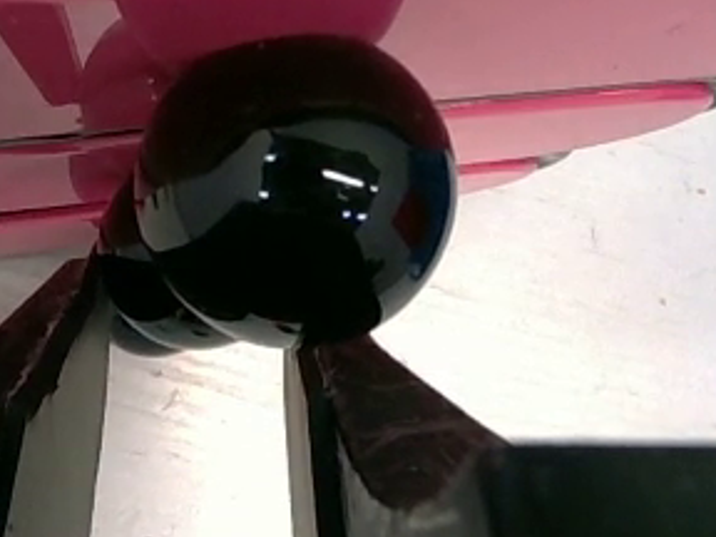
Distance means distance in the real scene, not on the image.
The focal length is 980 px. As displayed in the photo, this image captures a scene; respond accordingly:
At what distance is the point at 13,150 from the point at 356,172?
0.182 ft

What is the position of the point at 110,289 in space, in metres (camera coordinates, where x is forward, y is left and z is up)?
(0.153, 0.040, -0.003)

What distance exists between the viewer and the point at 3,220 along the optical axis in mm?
175

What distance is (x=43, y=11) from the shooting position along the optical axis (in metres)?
0.072

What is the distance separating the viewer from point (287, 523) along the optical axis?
24.4 centimetres

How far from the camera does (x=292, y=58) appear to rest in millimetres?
87

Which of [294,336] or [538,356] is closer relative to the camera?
[294,336]

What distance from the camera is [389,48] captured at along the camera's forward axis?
0.098 metres

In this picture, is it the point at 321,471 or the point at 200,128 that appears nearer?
the point at 200,128

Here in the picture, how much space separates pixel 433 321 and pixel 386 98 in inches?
6.91

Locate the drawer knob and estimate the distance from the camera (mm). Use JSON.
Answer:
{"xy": [294, 187], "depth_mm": 86}

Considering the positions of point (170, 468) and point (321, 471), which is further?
point (170, 468)

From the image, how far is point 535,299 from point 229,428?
89 mm

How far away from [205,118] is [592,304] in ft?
0.673

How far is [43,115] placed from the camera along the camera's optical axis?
0.103 meters

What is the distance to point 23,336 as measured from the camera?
108mm

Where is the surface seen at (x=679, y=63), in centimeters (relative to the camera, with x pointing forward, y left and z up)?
(12.8, -4.1, 2.6)

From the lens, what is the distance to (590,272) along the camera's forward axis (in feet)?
0.908
